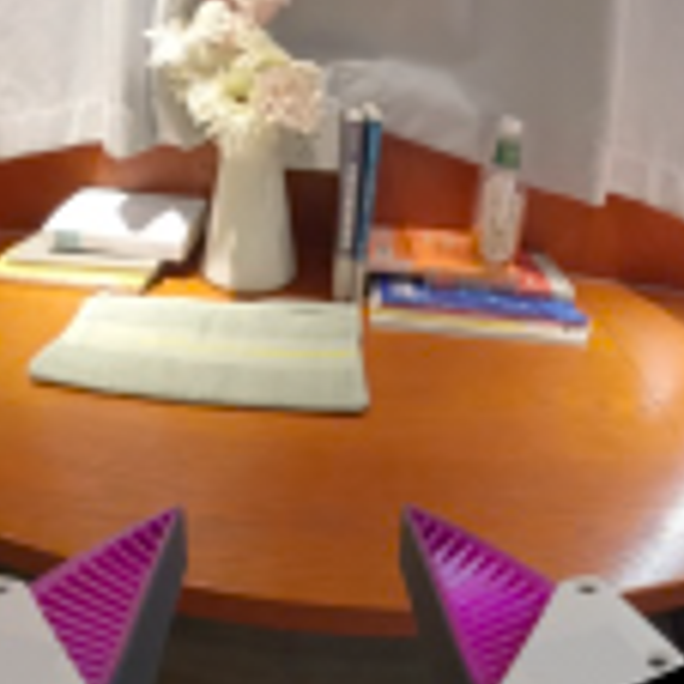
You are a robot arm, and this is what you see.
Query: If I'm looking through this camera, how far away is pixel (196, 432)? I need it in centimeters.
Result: around 46.2 centimeters
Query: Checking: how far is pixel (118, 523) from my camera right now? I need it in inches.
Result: around 14.2 inches
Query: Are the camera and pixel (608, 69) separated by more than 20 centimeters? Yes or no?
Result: yes
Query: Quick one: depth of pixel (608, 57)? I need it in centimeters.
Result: around 54.0 centimeters
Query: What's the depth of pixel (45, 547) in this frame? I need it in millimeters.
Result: around 328 millimeters
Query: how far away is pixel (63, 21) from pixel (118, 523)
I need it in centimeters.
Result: around 70.1 centimeters
